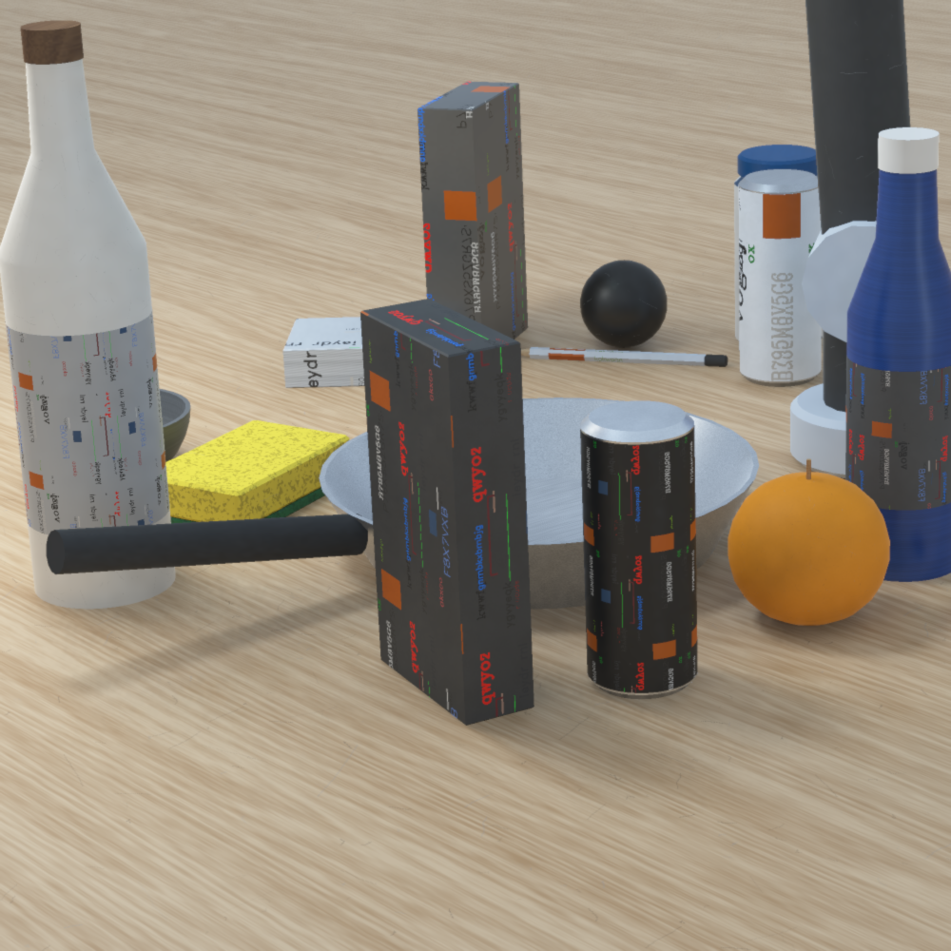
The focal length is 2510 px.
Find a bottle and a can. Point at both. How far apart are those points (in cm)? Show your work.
Bottle: pixel (80, 337), depth ≈ 127.3 cm
Can: pixel (777, 277), depth ≈ 160.3 cm
Offset across the image ≈ 39.8 cm
Depth offset = 160.3 - 127.3 = 33.0 cm
Total distance = sqrt(offset across the image^2 + depth offset^2) = sqrt(39.8^2 + 33.0^2) = 51.7 cm
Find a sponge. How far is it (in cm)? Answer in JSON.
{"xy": [250, 474], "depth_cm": 142.6}
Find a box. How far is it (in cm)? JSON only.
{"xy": [475, 203], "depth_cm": 166.4}
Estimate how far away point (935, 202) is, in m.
1.265
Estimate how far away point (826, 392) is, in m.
1.477
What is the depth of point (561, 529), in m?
1.393
